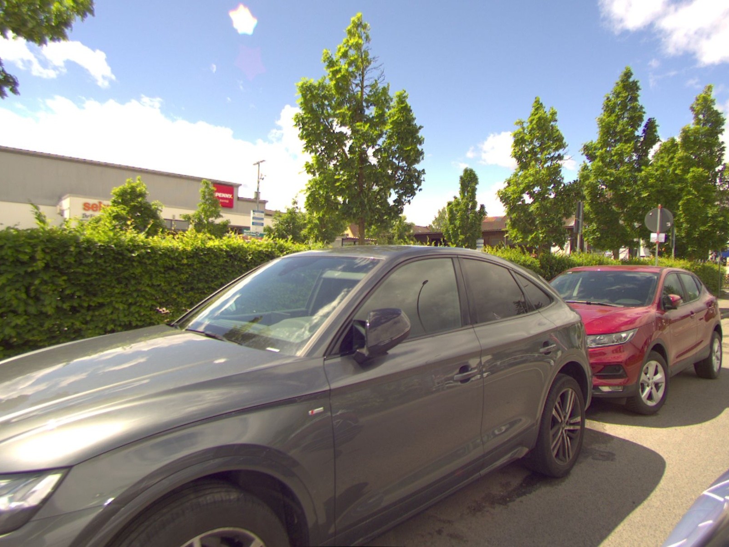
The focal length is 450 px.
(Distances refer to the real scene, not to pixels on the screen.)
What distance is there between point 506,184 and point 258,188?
16.1 meters

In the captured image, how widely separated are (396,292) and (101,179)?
39.2 metres

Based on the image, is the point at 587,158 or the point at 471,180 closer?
the point at 587,158

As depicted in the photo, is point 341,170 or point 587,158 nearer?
point 341,170

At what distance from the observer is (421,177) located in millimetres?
8490

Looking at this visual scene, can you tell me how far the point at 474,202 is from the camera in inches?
1636

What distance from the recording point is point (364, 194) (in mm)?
8129

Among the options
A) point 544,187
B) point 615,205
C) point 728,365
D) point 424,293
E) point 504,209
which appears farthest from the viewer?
point 615,205

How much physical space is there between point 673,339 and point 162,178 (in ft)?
135

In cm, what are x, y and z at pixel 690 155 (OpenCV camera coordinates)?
(1646, -576, 2320)

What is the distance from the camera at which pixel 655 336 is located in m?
4.88

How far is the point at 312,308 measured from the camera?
3.90 m

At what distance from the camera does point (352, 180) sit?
9.92m

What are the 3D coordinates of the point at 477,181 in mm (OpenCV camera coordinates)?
(10584, -8296, 42673)

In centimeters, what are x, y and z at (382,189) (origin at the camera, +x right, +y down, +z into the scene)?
(37, -171, 963)

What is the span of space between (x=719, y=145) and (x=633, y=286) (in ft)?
72.6

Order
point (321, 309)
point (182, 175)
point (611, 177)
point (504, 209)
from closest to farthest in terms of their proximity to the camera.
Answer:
point (321, 309) → point (504, 209) → point (611, 177) → point (182, 175)

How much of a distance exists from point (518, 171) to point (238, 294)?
1317cm

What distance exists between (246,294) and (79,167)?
129 ft

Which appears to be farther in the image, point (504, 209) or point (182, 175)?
point (182, 175)

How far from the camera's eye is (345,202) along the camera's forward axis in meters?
8.20

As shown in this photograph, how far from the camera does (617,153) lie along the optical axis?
16.9m

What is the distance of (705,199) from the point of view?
24.9 m
